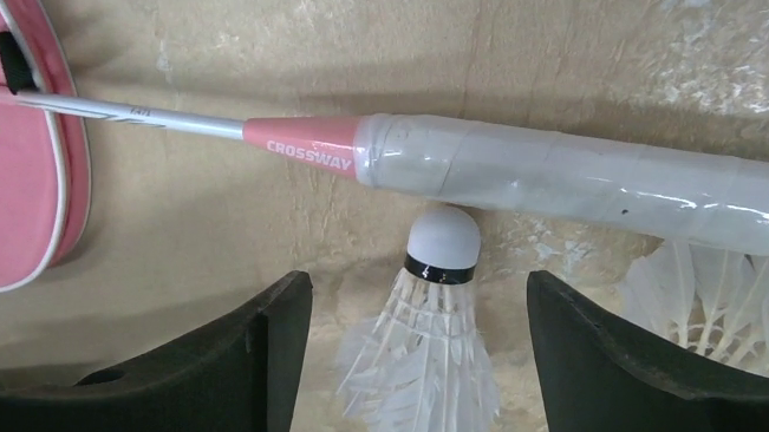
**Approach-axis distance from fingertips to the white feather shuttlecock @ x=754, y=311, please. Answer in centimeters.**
About 1.0 centimeters

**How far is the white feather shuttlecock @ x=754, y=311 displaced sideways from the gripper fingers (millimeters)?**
121 millimeters right

